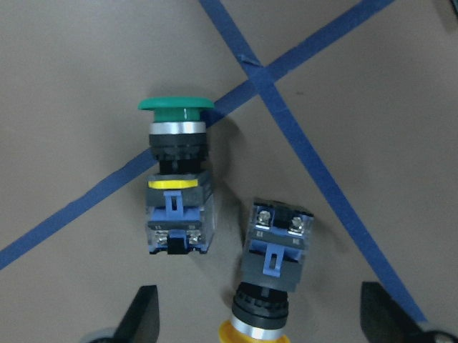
Are you pointing at the green-capped button at (177, 185) closely enough that the miss is under 3.9 cm?
(A) No
(B) Yes
A

Give the two-axis move, ignoring depth, that centers the gripper on the yellow-capped button at (270, 279). Report lengths in centimetres.
0.6 cm right; 0.6 cm up

depth from camera for the yellow-capped button at (270, 279)
(A) 68.2 cm
(B) 141.5 cm
(C) 15.9 cm
(D) 32.9 cm
C

